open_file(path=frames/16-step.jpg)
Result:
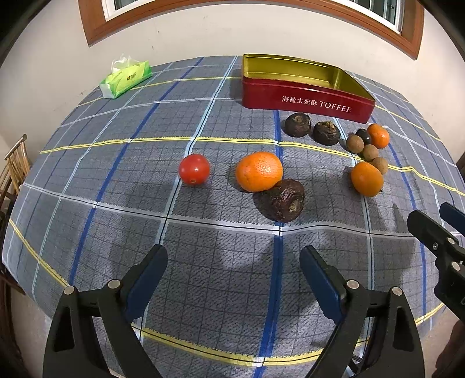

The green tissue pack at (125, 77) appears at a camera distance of 31.7 centimetres.
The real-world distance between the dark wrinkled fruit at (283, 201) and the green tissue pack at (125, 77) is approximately 47.5 centimetres.
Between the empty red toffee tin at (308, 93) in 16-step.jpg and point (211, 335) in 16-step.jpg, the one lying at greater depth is the empty red toffee tin at (308, 93) in 16-step.jpg.
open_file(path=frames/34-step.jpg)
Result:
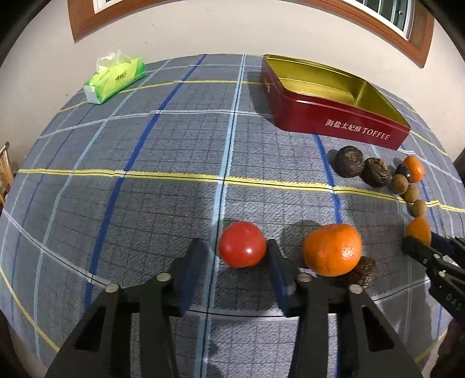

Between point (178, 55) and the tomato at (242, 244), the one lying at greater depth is point (178, 55).
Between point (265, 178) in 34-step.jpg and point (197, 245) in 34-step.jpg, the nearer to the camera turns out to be point (197, 245) in 34-step.jpg.
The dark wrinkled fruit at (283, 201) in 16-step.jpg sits 13.3 centimetres from the camera.
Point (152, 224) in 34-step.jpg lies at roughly 13.4 centimetres from the camera.
